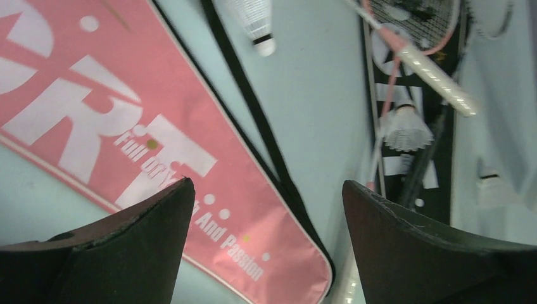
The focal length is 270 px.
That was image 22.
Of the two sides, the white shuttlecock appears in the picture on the right.
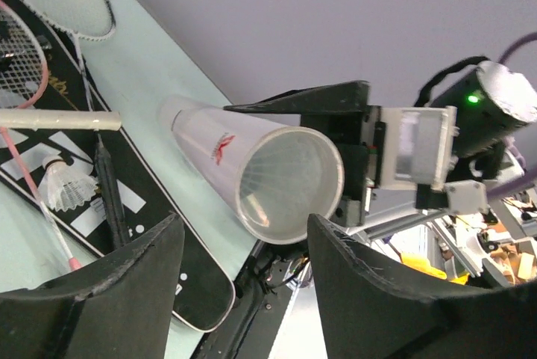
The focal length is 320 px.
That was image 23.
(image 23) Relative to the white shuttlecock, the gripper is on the right.
